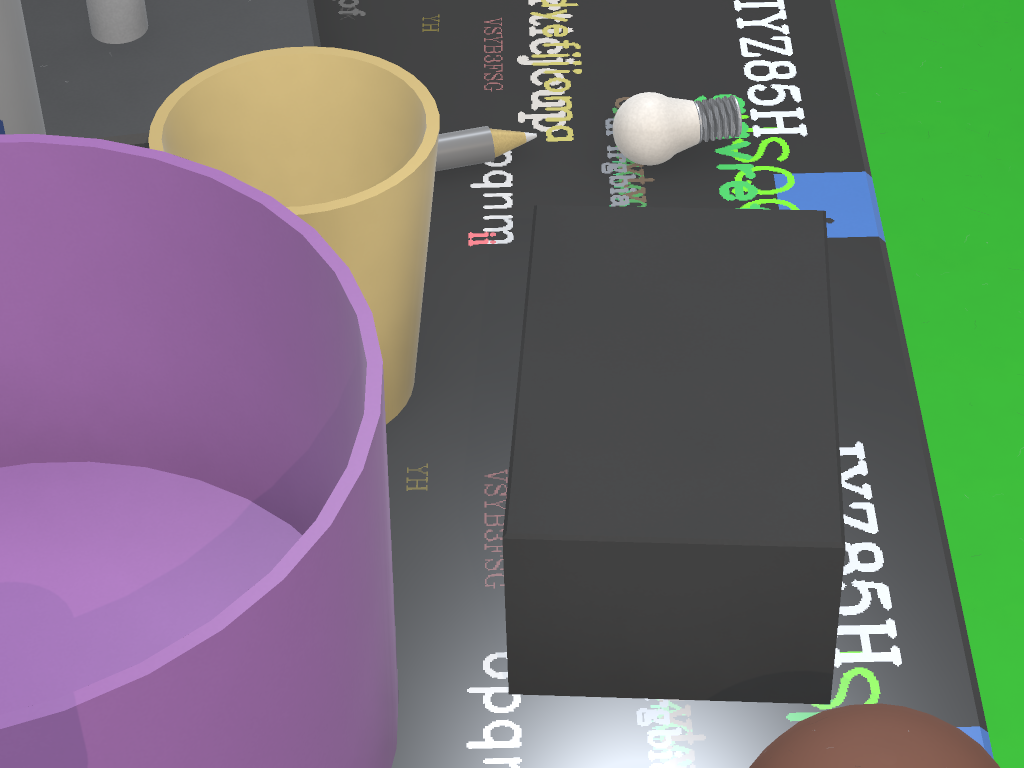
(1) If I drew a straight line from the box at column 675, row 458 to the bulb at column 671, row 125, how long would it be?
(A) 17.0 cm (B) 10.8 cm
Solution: A
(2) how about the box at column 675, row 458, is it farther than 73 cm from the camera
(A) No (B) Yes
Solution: A
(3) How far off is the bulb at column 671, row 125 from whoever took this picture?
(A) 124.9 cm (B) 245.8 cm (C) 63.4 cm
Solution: C
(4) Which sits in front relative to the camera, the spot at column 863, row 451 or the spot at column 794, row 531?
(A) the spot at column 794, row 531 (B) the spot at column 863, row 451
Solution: A
